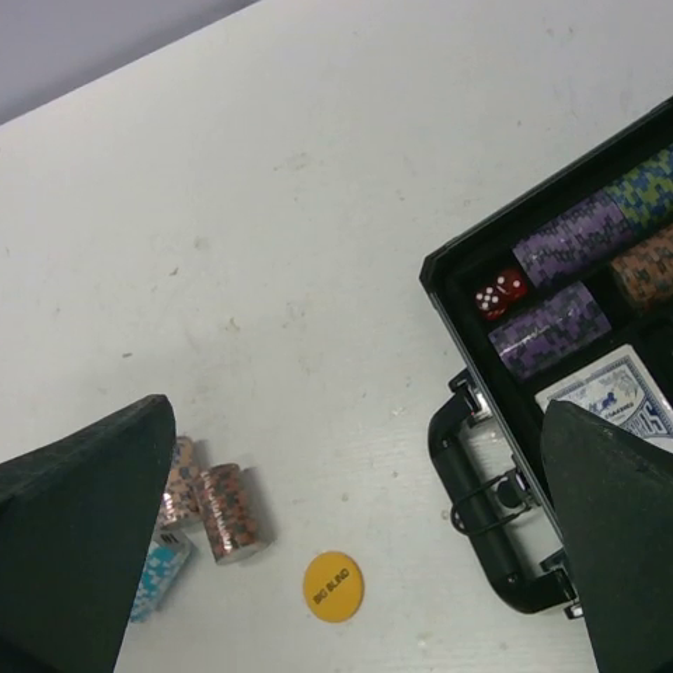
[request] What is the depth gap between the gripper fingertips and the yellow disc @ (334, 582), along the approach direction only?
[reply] 6.3 cm
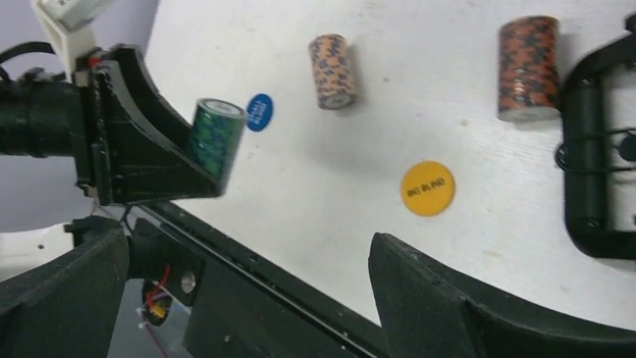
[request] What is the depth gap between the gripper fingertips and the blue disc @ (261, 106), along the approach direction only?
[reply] 35.5 cm
